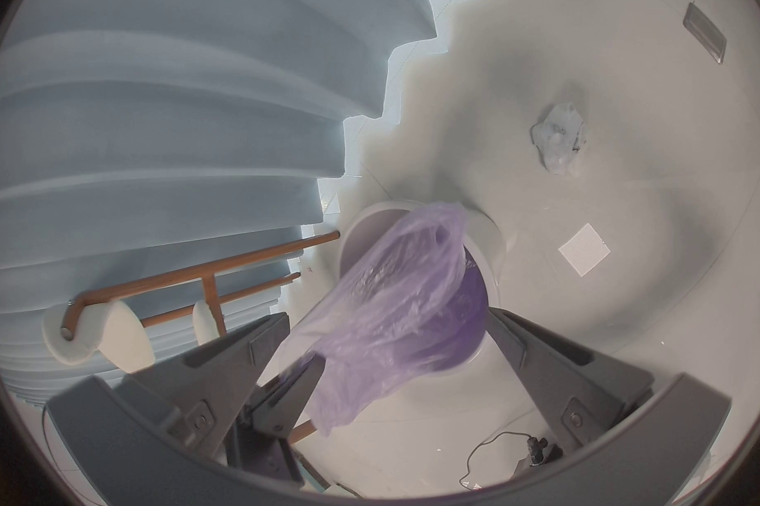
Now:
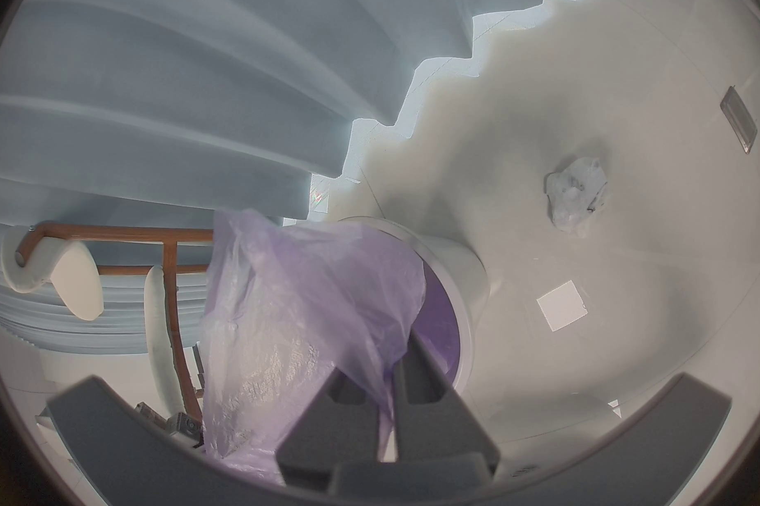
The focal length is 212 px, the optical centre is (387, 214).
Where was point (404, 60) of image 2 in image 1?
[376, 53]
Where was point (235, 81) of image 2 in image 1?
[228, 114]
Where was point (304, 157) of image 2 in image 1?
[307, 166]
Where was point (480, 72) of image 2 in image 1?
[448, 46]
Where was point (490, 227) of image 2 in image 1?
[492, 187]
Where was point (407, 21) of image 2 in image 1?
[369, 17]
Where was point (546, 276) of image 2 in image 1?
[553, 218]
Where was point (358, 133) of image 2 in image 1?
[351, 131]
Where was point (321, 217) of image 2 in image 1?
[335, 218]
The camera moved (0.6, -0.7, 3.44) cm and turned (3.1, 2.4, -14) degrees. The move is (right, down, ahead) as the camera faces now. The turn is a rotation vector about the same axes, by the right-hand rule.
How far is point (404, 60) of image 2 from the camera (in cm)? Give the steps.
In image 1: (376, 53)
Lens distortion: too large to triangulate
Estimated depth ~ 39.3 cm
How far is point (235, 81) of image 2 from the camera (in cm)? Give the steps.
In image 1: (228, 114)
Lens distortion: too large to triangulate
Estimated depth ~ 28.0 cm
